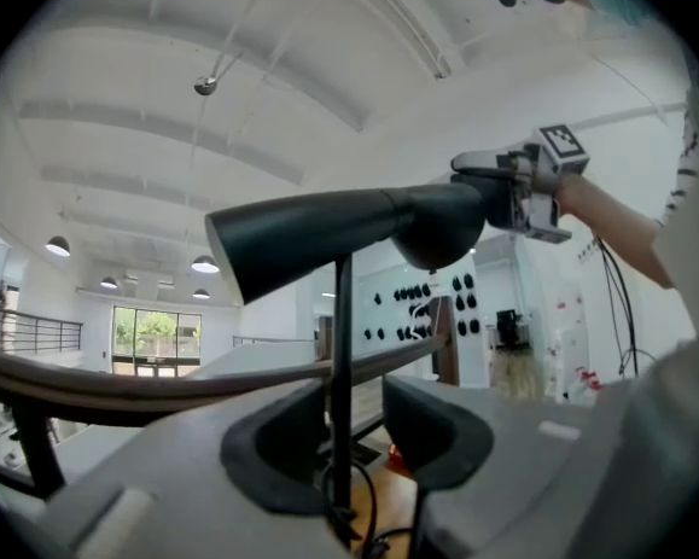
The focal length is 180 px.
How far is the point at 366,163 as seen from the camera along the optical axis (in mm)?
1973

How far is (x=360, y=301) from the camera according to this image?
438.9 cm

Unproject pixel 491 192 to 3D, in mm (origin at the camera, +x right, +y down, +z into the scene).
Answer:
(196, -122, 202)

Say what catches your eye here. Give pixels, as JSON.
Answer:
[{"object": "thin stem", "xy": [341, 382]}]

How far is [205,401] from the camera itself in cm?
21.6

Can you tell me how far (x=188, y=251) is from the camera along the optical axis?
4.270m

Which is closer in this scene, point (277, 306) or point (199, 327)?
point (277, 306)

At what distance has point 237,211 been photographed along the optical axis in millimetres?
111

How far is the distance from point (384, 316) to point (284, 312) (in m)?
2.116

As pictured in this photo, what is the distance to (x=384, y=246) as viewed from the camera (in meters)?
4.043

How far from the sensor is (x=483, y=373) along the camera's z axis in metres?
2.467

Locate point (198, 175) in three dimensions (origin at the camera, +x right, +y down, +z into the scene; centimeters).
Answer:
(-270.2, -190.9, 248.1)

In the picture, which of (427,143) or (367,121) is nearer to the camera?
(427,143)

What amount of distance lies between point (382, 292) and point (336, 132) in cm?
315.3

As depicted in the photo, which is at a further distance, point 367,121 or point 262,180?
point 262,180

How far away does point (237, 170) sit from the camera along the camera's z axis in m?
2.639

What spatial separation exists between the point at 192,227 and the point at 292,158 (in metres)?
3.162

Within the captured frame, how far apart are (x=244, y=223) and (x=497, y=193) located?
29.9cm
